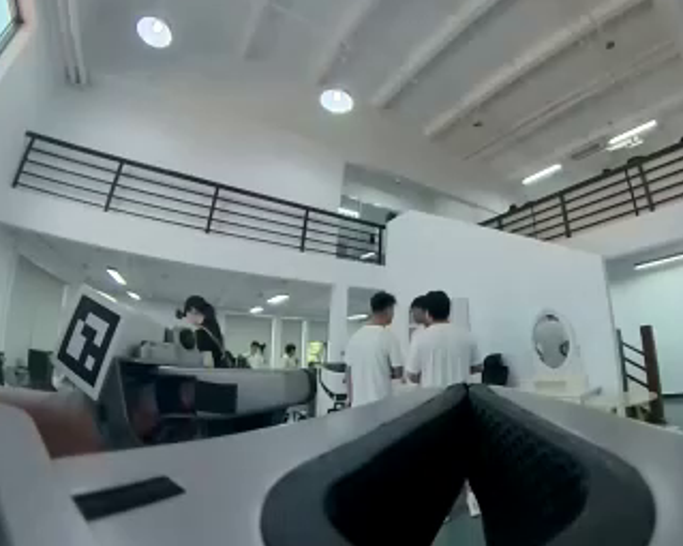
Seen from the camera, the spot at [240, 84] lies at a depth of 5.884 m.
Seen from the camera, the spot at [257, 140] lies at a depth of 5.932 m.
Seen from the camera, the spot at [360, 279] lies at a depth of 5.951 m.
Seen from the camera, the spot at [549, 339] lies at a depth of 2.988 m.
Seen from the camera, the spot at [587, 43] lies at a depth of 3.636 m.
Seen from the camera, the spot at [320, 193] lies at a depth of 6.260 m.
